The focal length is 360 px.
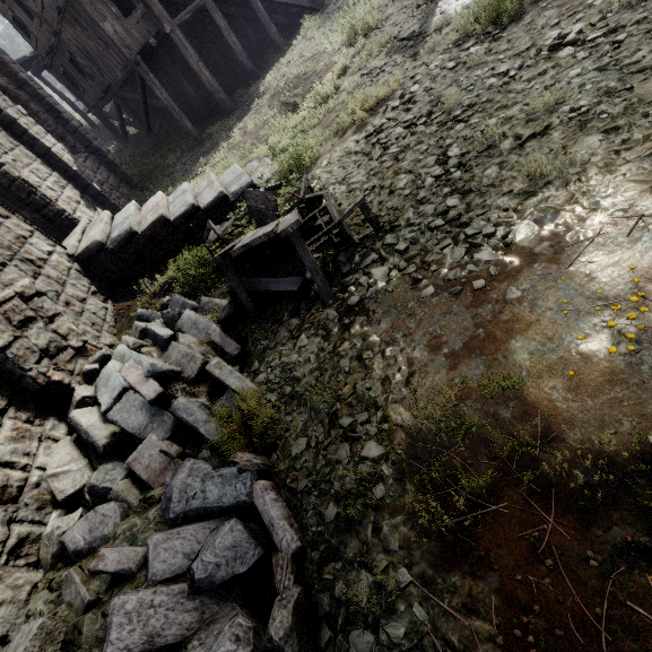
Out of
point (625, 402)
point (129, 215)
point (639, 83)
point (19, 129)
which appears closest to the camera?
point (625, 402)

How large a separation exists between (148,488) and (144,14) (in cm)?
1915

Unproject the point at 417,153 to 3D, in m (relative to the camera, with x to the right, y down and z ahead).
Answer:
(1.48, -2.81, 5.85)

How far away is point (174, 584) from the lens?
2986 millimetres

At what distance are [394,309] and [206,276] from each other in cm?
462

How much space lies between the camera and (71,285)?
761 cm

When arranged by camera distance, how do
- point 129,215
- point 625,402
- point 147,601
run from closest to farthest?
point 625,402
point 147,601
point 129,215

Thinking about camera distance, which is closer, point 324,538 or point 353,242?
point 324,538

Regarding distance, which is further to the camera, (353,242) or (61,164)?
(61,164)

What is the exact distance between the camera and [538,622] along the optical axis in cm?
220

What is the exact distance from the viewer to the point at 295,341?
4.87m

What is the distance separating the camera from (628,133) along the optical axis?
3797 mm

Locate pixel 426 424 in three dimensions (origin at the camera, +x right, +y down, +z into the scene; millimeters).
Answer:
(878, 858, 3199)

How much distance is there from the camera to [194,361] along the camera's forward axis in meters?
5.17

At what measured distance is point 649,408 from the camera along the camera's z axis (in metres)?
2.47

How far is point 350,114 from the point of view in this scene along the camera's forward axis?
26.7ft

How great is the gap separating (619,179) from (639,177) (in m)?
0.15

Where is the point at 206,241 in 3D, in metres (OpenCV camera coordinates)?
(-2.46, -1.74, 7.33)

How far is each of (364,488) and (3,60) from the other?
19.0 metres

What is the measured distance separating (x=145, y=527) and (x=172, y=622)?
1.20 meters

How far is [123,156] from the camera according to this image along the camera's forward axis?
71.9 ft

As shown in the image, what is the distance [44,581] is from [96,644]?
1.39 m

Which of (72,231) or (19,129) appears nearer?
(72,231)
